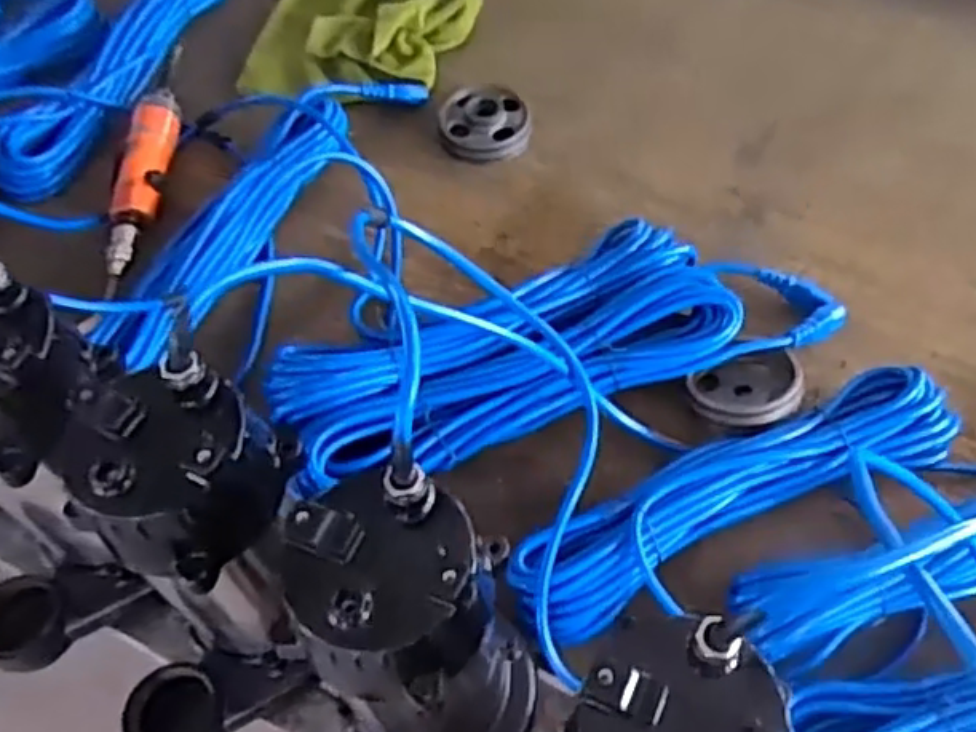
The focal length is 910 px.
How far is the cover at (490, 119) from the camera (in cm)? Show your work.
Endpoints: (437, 124), (531, 124)
Real size ≈ 9.1 cm
Apparent size = 531 − 437 = 94 px
Distance = focal length × real size ÷ apparent size = 910 × 9.1 ÷ 94 = 88.1 cm
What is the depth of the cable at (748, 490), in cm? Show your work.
Endpoints: (523, 604), (944, 390)
Real size ≈ 33.6 cm
Apparent size = √((944 − 523)² + (604 − 390)²) = 472 px
Distance = focal length × real size ÷ apparent size = 910 × 33.6 ÷ 472 = 64.8 cm
